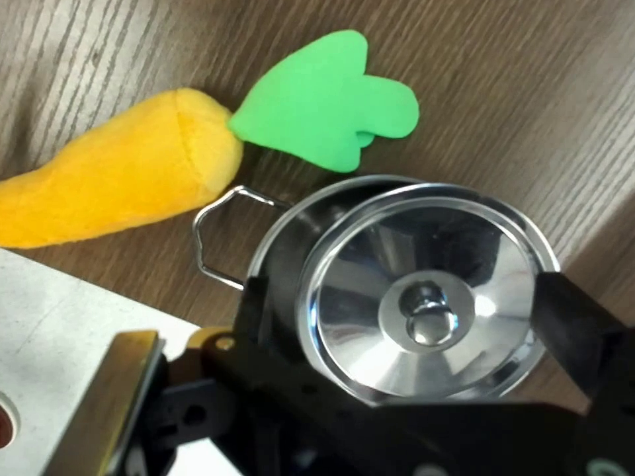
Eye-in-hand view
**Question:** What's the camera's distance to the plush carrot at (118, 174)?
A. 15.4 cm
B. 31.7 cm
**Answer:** A

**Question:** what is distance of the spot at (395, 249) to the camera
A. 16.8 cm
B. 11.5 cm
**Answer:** A

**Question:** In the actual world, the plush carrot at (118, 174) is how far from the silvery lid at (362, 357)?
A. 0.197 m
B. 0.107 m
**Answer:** B

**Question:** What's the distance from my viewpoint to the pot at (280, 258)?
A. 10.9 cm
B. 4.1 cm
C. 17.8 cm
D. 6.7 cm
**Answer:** C

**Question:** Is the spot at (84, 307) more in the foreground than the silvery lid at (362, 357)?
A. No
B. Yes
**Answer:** A

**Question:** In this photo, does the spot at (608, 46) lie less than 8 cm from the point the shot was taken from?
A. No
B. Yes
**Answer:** A

